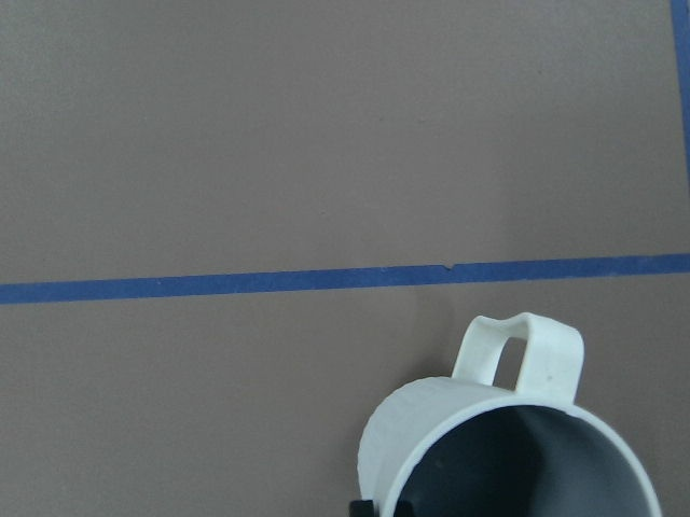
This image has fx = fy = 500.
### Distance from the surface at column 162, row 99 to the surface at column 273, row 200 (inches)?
3.1 inches

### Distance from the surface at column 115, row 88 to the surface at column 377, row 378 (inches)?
7.9 inches

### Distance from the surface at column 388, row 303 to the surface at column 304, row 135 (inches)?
3.8 inches

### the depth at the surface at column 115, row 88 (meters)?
0.260 meters

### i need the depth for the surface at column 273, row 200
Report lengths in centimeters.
25.7 centimeters

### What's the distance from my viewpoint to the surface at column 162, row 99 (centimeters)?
26.0 centimeters

